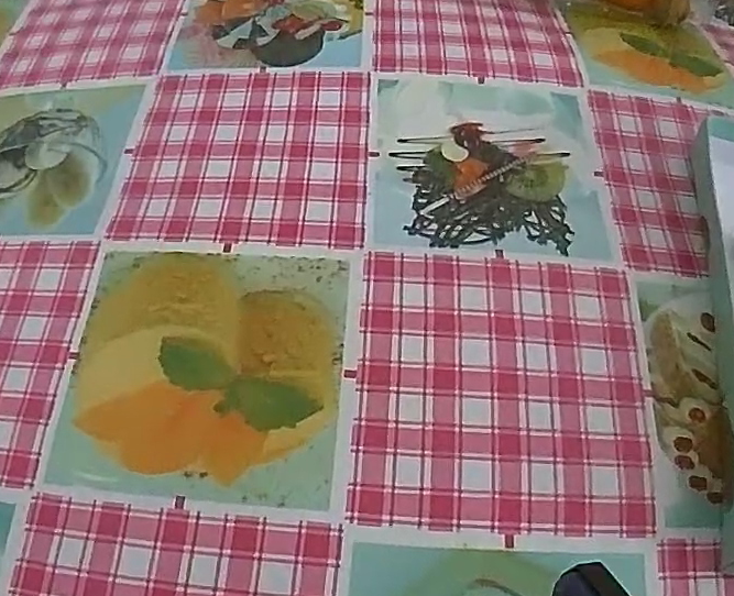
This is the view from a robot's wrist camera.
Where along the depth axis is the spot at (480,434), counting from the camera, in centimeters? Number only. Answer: 25.4
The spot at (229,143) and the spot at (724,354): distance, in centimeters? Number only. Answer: 25.7
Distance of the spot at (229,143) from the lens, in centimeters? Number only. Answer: 33.8
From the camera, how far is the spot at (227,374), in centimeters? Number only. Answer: 26.4
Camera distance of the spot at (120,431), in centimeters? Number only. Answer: 24.8
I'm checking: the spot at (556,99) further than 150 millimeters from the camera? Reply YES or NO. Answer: YES
